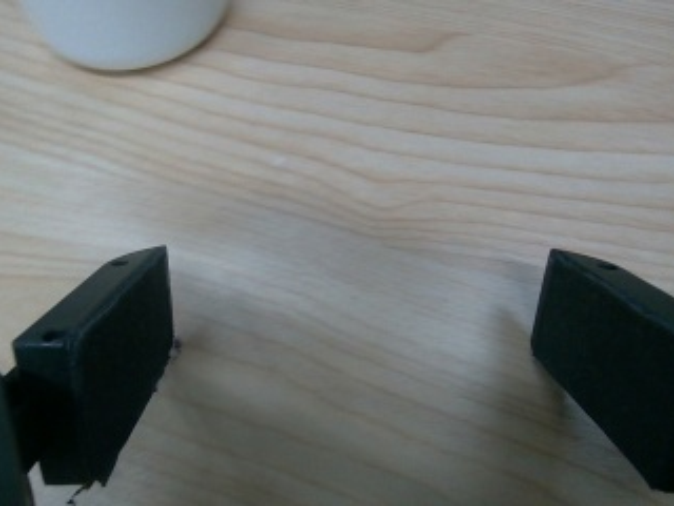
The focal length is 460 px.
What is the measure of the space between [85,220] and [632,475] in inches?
5.41

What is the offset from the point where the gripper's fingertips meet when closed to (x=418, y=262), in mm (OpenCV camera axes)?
(18, -4, 0)

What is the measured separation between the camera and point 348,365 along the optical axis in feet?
0.33

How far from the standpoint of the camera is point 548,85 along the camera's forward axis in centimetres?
14.1

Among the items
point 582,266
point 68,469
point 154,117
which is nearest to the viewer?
point 68,469

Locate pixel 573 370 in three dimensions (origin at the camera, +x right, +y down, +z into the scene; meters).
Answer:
(0.041, 0.020, 0.083)

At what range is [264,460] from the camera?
0.302 feet

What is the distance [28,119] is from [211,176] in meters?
0.06

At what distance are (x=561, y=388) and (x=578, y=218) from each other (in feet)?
0.15

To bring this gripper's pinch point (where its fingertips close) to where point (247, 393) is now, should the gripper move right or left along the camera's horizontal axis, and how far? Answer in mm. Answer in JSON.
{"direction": "left", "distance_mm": 21}

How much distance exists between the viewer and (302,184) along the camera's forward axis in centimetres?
12.3

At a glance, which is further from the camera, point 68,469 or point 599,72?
point 599,72

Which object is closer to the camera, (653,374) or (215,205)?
(653,374)

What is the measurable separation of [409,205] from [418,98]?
3.8cm

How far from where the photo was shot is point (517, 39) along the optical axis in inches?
5.94

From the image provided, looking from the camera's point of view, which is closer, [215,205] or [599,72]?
[215,205]

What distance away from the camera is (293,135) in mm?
130

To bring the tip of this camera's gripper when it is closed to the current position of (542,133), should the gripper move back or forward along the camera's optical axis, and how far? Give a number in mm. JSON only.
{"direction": "forward", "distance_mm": 20}

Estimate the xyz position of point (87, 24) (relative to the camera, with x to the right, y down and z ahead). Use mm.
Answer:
(-70, -65, 124)

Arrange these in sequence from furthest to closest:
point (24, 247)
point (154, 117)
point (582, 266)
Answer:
point (154, 117)
point (24, 247)
point (582, 266)

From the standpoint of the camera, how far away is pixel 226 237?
115mm

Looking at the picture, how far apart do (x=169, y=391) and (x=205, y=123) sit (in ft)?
0.25

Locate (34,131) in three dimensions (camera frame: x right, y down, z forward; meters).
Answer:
(-0.090, -0.036, 0.129)

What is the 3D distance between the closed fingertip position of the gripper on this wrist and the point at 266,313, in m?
0.02

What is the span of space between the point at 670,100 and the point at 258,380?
141 mm

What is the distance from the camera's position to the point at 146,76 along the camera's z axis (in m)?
0.14

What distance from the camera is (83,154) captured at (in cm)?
12.6
